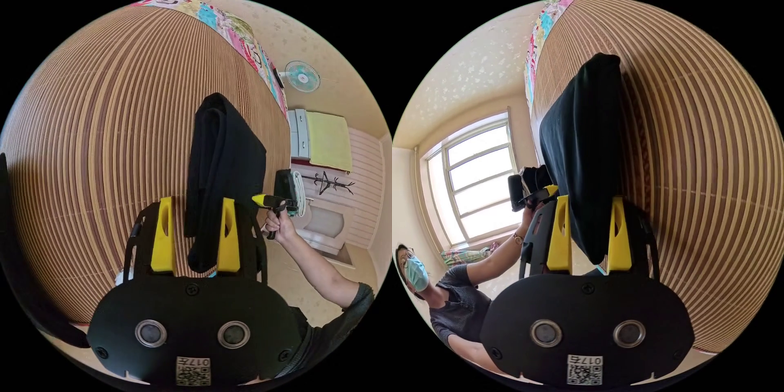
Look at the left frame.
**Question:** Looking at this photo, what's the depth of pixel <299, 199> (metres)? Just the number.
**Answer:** 0.789

